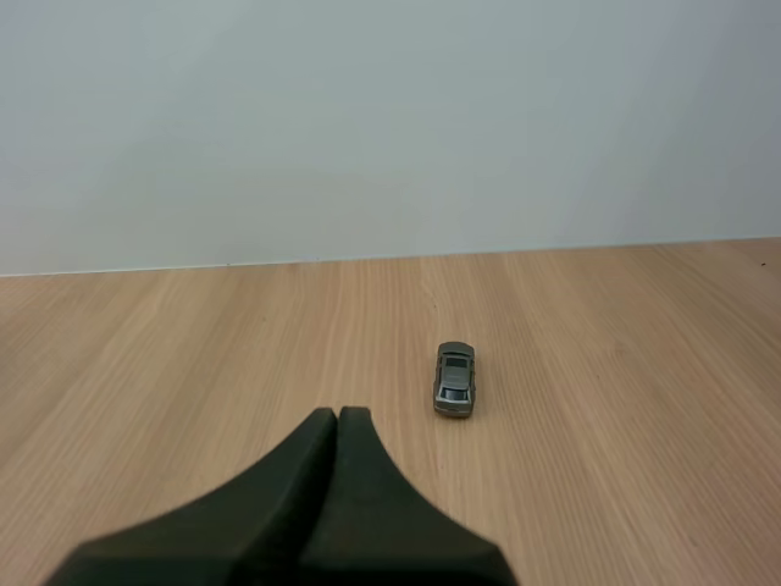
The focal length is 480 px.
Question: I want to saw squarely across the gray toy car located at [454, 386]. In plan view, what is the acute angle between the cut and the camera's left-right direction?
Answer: about 10°

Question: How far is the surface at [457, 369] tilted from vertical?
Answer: about 87°

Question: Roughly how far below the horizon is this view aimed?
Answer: about 32°

